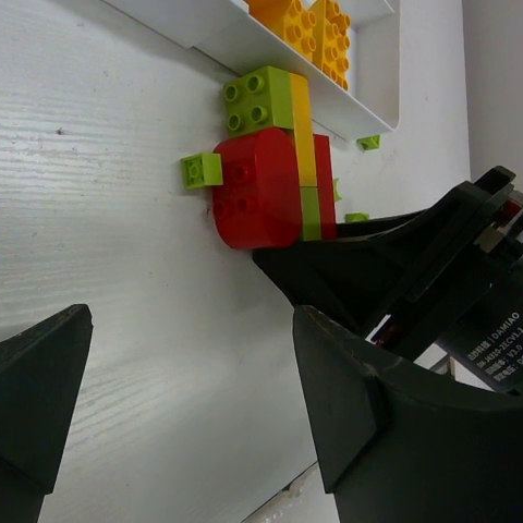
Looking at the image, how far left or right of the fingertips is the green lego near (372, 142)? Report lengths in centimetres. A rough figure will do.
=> About 14 centimetres right, I think.
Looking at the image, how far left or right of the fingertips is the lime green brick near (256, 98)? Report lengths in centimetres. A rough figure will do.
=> About 3 centimetres right, I think.
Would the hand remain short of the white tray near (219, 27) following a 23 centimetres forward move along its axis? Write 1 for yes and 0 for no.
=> 0
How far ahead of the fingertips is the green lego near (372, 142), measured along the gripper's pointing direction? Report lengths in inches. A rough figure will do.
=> Around 9 inches forward.
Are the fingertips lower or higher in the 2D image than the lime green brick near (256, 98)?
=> The fingertips are lower in the 2D image.
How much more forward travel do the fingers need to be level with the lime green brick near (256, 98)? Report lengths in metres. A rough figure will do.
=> Approx. 0.13 metres.
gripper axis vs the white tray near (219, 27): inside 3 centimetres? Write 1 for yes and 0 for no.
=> 0
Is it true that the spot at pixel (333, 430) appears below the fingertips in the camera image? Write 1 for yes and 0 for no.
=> 1.
